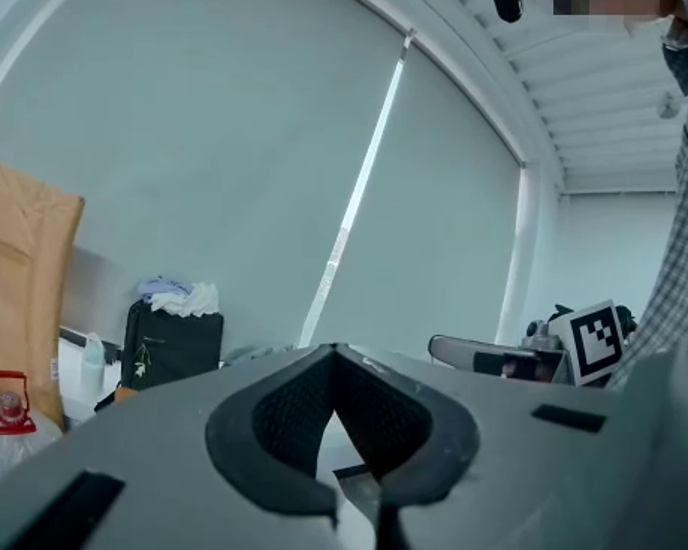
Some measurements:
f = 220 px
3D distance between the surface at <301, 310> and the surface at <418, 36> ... 1.77 meters.
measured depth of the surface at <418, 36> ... 0.92 meters.
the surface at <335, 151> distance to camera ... 0.91 meters.
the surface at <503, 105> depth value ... 1.32 meters.
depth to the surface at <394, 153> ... 1.06 meters.
